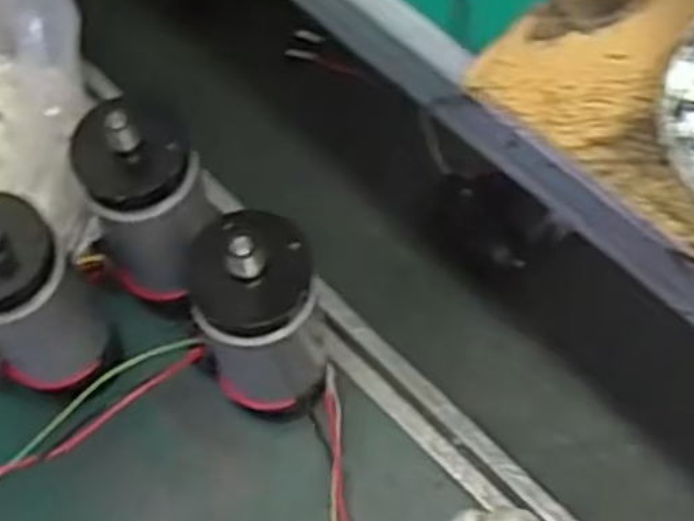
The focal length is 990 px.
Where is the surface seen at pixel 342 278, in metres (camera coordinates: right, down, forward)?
(-0.004, 0.015, 0.833)

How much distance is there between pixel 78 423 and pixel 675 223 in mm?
504

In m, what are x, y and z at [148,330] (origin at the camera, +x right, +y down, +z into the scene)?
(-0.165, 0.058, 0.815)

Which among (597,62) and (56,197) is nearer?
(597,62)

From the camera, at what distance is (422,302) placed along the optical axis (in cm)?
81.9

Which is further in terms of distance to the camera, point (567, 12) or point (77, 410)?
point (77, 410)

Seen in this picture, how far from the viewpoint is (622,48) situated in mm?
424

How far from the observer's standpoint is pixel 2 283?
0.617 m

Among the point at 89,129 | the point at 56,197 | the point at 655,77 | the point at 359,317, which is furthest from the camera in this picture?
the point at 359,317

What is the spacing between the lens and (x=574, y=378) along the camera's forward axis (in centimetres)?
80.2

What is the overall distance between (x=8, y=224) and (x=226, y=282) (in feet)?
0.467

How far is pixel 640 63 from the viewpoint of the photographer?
0.420m

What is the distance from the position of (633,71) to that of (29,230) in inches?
14.87

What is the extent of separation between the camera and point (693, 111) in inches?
16.12

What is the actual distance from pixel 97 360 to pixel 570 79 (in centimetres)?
46.2

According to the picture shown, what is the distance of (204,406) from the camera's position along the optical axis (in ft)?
2.505

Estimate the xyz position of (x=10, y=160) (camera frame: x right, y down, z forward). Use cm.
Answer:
(-28.2, -8.4, 81.9)

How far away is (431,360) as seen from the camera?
2.671 ft

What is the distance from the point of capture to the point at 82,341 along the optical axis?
0.741 meters

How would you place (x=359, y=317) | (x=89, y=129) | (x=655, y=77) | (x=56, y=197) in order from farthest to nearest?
(x=359, y=317) > (x=56, y=197) > (x=89, y=129) > (x=655, y=77)

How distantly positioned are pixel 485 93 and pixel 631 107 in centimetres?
5.9

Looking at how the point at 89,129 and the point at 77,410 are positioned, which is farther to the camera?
the point at 77,410

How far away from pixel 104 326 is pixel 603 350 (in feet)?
1.291
